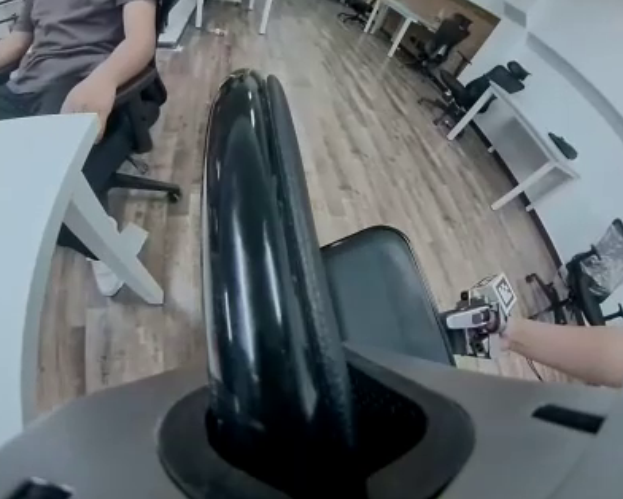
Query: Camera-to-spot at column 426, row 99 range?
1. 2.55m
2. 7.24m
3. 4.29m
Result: 1.
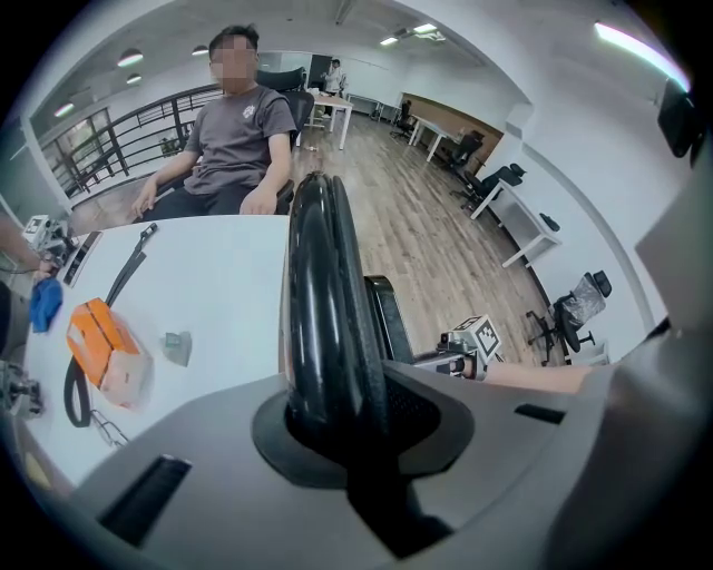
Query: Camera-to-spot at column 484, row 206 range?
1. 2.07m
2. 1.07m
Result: 1.
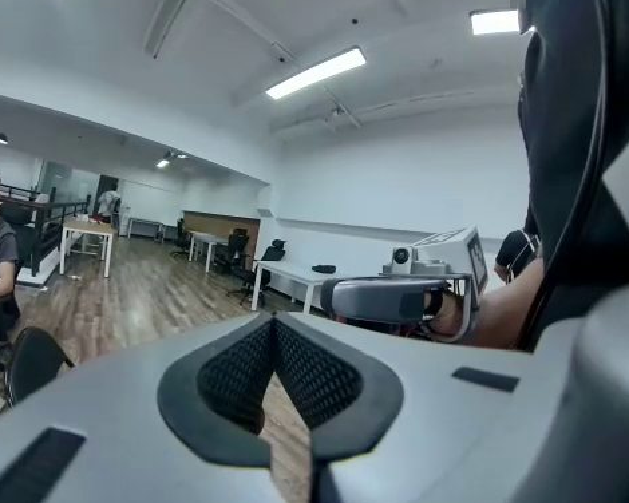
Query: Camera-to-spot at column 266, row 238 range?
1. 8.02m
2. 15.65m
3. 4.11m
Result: 3.
